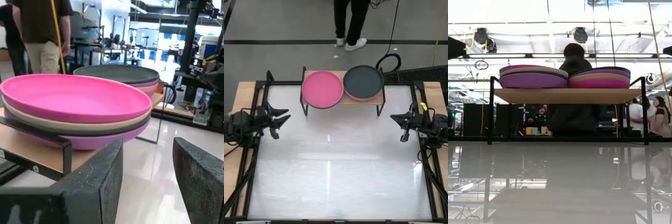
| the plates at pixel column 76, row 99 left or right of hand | left |
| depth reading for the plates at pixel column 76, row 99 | 349 millimeters |
